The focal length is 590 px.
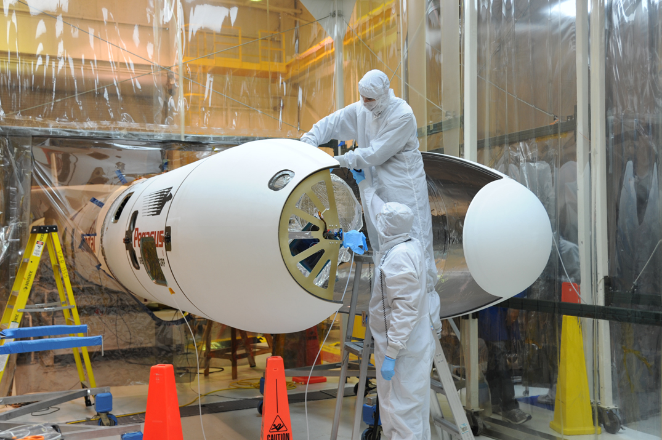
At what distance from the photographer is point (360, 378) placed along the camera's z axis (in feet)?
10.4

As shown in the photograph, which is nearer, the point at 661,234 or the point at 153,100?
the point at 661,234

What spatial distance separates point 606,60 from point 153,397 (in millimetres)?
3223

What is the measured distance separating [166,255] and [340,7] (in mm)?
4508

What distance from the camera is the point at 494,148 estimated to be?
169 inches

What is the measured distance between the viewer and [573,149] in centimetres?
372

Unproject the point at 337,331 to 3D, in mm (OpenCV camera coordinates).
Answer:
(69, 1230, 6548)

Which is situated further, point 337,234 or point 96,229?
point 96,229

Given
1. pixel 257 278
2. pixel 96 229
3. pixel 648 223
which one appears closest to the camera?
pixel 257 278

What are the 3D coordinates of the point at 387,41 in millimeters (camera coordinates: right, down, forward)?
(548, -1725, 5746)

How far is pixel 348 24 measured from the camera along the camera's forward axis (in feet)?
21.9

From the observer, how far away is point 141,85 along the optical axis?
19.6 feet

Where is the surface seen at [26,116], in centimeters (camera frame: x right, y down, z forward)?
(-282, -96, 558)

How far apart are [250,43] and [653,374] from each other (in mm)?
4976

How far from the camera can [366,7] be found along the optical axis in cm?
625

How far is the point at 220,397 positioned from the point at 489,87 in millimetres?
3606

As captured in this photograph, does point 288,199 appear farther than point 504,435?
No

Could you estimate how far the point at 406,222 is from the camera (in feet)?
9.94

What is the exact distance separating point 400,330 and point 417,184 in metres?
0.94

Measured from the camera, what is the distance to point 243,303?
9.55 feet

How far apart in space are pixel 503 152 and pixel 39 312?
4.56 metres

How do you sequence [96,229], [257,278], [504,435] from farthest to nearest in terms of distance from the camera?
[96,229], [504,435], [257,278]

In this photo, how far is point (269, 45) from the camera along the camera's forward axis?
653 cm
